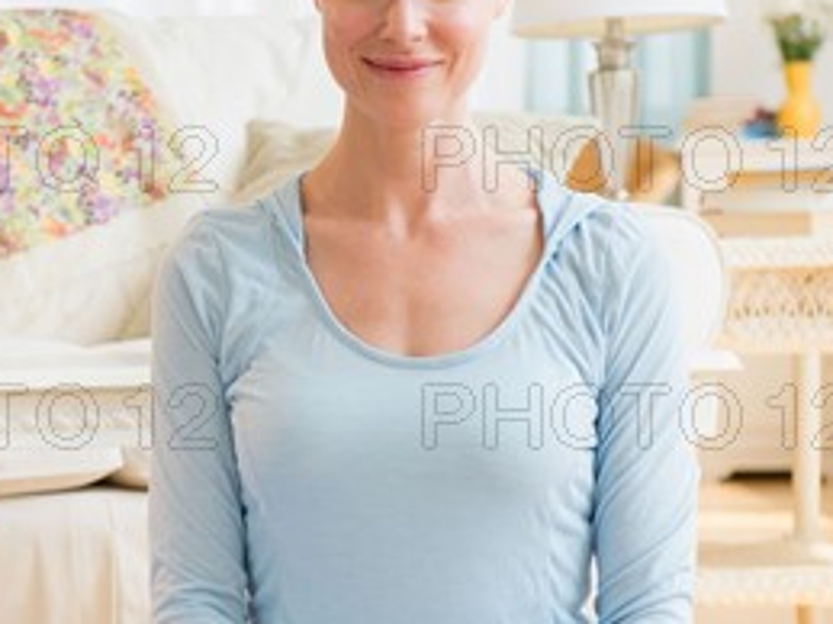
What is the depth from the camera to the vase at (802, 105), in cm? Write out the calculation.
Edges: (798, 60), (798, 141)
Real size across the view ≈ 16.7 cm
Size in pixels = 141 - 60 = 81 px
Focal length ≈ 2720 px
Depth = focal length · real size / size in pixels = 2720 · 16.7 / 81 = 560.8 cm
